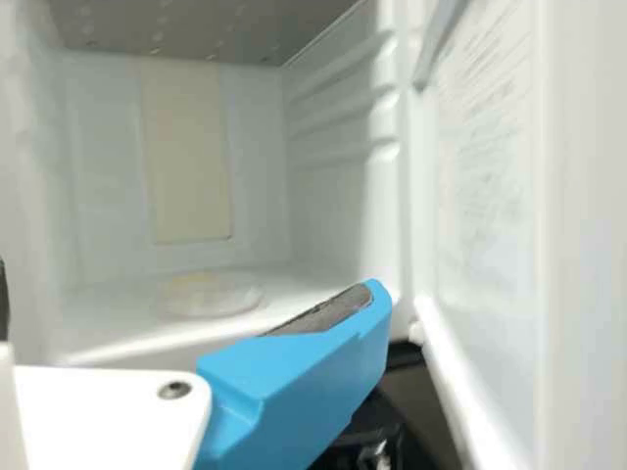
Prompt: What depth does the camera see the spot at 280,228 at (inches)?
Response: 24 inches

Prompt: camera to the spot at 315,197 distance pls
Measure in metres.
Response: 0.53 metres

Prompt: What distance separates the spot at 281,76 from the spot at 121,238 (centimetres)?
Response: 29 centimetres

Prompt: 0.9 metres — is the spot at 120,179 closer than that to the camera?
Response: yep

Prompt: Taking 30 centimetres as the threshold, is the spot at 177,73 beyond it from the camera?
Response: yep

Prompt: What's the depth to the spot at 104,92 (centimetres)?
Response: 52 centimetres

